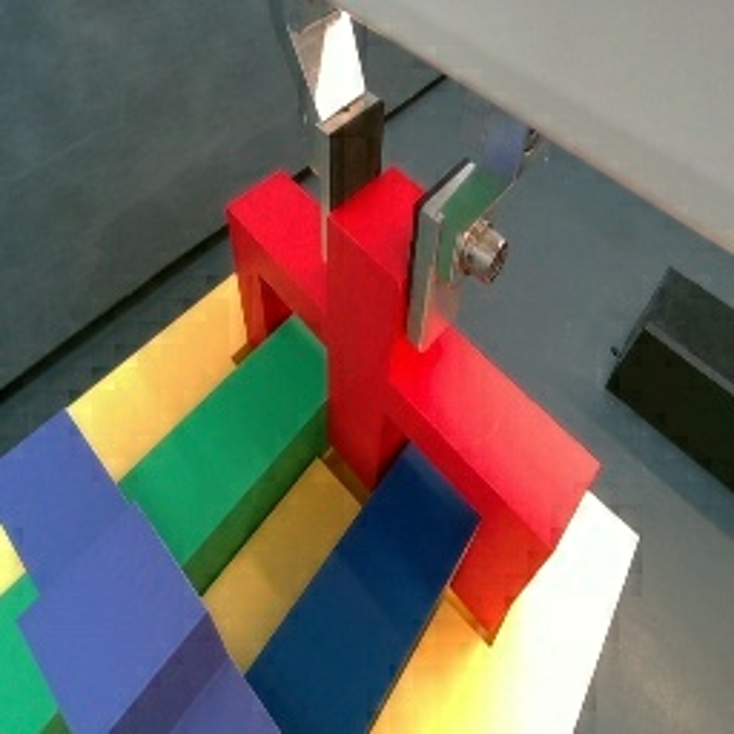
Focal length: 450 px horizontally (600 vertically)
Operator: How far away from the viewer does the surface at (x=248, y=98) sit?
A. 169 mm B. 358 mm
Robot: B.
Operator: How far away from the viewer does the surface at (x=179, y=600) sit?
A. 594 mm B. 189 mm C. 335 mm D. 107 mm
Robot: D.
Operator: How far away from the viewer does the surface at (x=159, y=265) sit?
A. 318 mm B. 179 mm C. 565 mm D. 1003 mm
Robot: A.
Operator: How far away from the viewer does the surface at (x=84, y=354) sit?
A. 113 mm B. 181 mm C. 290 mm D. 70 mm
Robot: C.
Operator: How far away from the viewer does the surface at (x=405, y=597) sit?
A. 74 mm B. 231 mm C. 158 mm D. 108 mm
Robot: C.
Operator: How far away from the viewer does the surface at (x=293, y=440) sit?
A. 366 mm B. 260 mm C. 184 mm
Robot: C.
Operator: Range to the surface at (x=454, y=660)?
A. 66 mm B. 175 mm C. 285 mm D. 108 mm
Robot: B.
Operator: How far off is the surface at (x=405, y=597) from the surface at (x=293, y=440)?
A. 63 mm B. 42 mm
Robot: A.
